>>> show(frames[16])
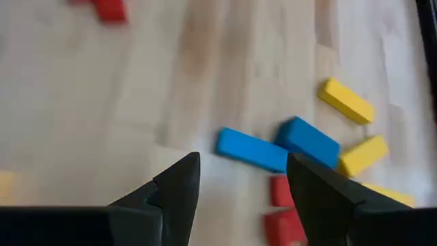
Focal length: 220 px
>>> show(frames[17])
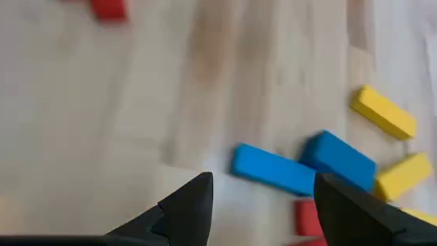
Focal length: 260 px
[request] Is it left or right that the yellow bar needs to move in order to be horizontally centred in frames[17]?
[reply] left
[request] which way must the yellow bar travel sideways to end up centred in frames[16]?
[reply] left
